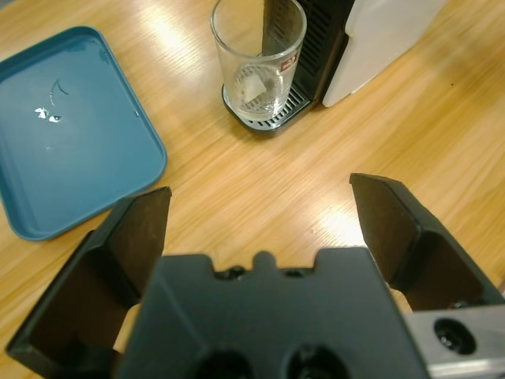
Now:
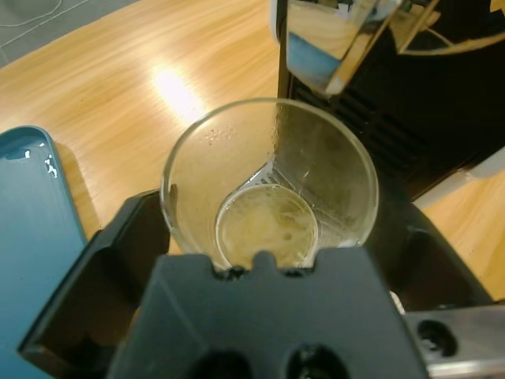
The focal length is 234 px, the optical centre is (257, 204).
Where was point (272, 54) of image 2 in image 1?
out of view
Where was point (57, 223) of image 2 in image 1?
[116, 94]
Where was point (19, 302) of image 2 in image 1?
[98, 139]
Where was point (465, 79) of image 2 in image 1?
out of view
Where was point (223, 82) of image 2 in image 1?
out of view
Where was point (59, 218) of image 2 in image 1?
[117, 91]
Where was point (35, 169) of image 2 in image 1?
[92, 59]
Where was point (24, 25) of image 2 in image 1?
out of view
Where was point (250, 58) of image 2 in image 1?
out of view
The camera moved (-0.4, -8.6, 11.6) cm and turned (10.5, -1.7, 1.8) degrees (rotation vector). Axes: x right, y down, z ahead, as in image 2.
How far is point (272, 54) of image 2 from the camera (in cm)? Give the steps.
In image 1: out of view, so can't triangulate
Depth by eye ≈ 26.9 cm
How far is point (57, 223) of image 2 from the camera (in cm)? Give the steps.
In image 1: (116, 94)
Lens distortion: small
Without the rotation = (116, 94) rotated by (-10.5, 1.7, -1.8) degrees = (131, 148)
Shift in y = 148 - 223 = -75 px
Pixels from centre = 148 - 204 = -56 px
Depth = (focal length * move down - pixels from centre * move ahead) / shift = (234 * (-8.6) - (-56) * 11.6) / (-75) = (-2012.4 - (-649.6)) / (-75) = -1362.8 / (-75) = 18.2 cm
